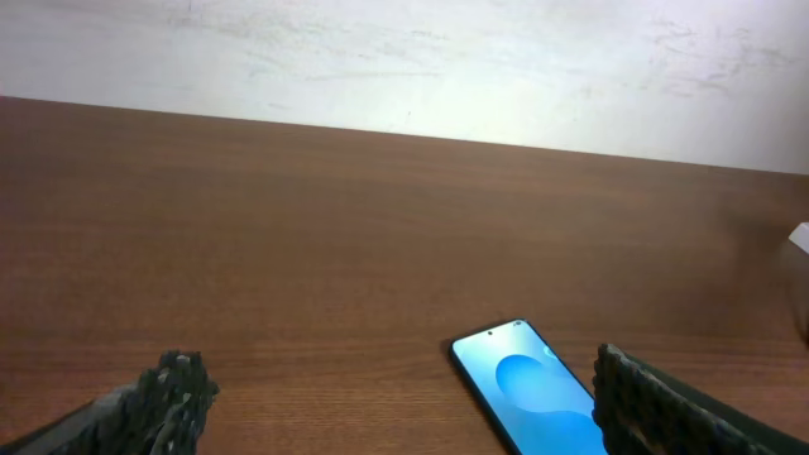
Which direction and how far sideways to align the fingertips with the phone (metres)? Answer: 0.089 m right
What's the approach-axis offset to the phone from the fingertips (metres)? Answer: ~0.128 m
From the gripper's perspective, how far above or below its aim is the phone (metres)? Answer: 0.155 m down
